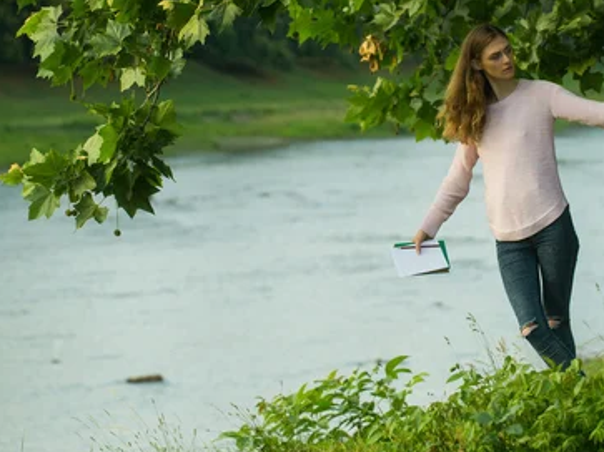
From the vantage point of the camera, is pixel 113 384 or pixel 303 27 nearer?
pixel 303 27

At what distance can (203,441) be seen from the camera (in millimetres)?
23321

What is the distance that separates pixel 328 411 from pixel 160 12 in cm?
476

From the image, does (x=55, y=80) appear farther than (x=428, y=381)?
No

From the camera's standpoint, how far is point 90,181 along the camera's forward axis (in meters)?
12.7

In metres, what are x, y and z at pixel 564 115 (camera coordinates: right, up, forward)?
(1.10, 0.46, 12.51)

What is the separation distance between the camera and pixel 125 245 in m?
54.4

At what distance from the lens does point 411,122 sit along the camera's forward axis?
18609 millimetres

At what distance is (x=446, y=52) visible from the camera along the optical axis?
18.7m

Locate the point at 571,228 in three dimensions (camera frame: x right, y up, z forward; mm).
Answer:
(1137, -11, 12578)

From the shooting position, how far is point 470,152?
13.1m

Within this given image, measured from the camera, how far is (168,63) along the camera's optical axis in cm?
1305

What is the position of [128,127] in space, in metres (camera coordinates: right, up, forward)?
(-0.74, 0.42, 12.75)

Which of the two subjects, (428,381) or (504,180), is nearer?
(504,180)

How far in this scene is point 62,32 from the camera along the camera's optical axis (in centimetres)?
1369

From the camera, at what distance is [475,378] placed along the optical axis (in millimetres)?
11508

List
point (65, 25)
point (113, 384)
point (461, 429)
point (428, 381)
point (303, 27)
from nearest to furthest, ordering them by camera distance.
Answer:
point (461, 429), point (65, 25), point (303, 27), point (428, 381), point (113, 384)

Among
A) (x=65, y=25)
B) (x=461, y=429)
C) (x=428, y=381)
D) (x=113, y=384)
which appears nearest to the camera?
(x=461, y=429)

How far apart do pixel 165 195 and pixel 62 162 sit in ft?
187

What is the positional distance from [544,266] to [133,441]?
11.5m

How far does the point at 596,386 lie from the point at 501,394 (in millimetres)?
355

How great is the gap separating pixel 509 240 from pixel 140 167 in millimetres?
1621

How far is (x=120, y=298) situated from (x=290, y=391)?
46.8 ft
